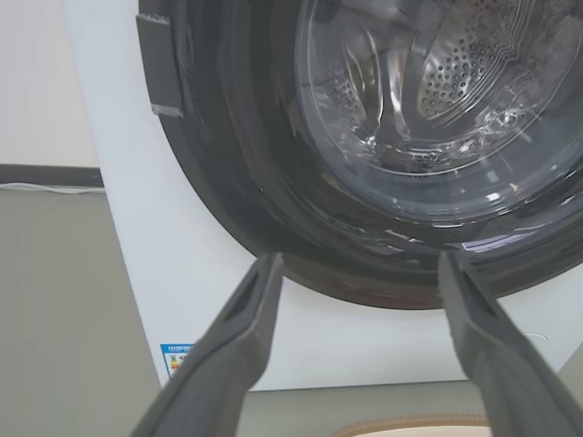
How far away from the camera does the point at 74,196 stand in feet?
3.043

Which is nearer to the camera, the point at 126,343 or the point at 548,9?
the point at 548,9

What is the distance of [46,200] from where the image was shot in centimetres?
91.8

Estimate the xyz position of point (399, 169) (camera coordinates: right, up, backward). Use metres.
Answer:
(0.102, 0.046, -0.358)

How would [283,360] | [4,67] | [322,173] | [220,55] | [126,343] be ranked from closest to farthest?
[220,55], [322,173], [283,360], [126,343], [4,67]

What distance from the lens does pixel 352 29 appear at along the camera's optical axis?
288mm

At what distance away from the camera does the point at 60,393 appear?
57.4cm

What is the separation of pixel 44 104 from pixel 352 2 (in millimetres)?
840

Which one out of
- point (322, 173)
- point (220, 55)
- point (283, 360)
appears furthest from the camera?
point (283, 360)

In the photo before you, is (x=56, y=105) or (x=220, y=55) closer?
(x=220, y=55)

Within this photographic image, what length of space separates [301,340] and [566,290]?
0.333 meters

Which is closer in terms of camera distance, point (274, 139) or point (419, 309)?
point (274, 139)

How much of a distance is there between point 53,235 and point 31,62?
0.352m

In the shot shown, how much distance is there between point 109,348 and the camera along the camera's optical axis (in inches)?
24.87

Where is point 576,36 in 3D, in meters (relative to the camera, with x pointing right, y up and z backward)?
(0.243, 0.158, -0.289)

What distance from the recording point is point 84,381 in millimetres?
588

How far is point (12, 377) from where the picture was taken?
0.595 meters

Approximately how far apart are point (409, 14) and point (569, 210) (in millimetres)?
238

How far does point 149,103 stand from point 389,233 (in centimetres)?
22.3

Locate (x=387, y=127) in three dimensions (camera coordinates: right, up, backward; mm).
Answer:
(86, 82, -341)

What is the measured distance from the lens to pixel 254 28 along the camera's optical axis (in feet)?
0.836

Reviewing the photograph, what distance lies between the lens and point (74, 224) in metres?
0.858

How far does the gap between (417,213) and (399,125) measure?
0.281 feet
